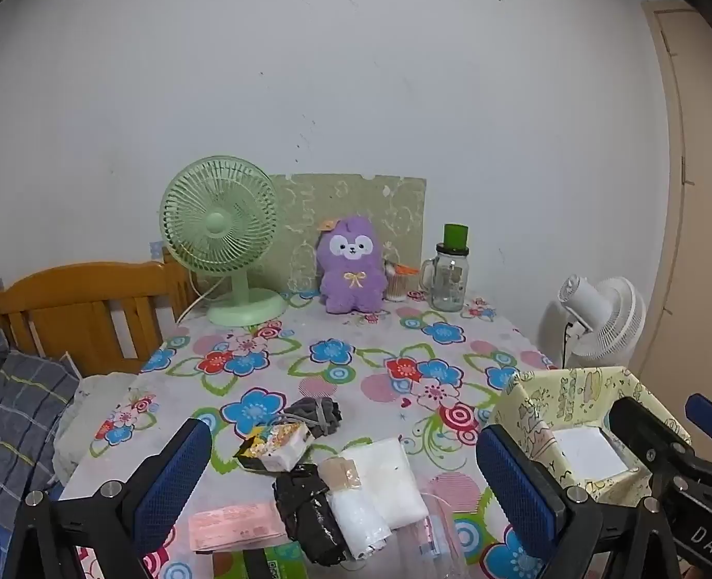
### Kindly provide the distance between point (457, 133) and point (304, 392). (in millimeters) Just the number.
674

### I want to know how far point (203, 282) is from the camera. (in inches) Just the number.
28.9

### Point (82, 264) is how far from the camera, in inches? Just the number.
24.9

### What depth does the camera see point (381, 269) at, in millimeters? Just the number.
687

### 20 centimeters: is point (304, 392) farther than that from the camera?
Yes.

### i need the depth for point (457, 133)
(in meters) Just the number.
0.690

